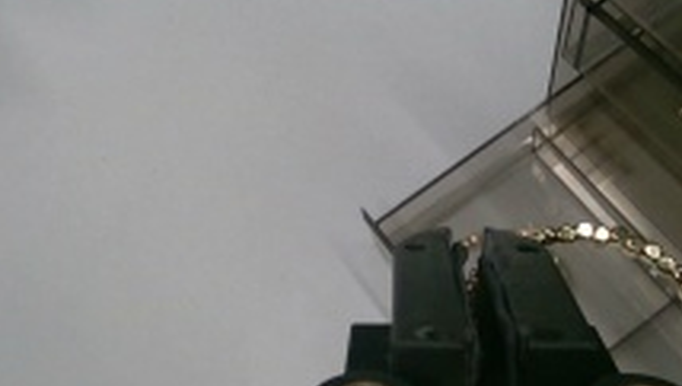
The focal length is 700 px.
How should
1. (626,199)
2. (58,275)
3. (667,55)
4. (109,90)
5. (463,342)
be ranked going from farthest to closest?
(109,90), (58,275), (626,199), (667,55), (463,342)

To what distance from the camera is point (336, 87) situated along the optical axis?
10.87 inches

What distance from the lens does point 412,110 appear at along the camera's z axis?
265 mm

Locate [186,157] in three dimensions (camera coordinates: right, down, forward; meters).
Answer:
(-0.059, -0.013, 0.275)

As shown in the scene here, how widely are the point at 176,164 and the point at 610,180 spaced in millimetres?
162

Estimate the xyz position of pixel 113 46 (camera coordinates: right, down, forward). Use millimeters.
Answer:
(-96, -62, 308)

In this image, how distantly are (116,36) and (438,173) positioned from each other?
15.6 cm

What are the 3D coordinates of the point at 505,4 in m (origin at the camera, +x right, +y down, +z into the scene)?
(0.066, -0.075, 0.279)

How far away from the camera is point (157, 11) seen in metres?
0.312

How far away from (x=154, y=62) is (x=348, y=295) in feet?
0.444

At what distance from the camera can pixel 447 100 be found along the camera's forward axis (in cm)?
26.4

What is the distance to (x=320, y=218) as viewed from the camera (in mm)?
252

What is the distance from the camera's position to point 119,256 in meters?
0.261

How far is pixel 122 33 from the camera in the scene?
310 mm

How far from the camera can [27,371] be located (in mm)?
248

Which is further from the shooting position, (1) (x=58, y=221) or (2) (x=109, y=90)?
(2) (x=109, y=90)

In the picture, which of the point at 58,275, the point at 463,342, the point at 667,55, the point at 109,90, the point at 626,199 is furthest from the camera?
the point at 109,90

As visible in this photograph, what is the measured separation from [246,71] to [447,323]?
0.226m

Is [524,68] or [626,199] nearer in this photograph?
[626,199]

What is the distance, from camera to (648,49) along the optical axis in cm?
18.0

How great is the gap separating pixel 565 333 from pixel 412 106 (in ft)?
0.654

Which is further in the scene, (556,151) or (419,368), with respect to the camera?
(556,151)

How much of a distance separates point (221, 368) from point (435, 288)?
0.165 m
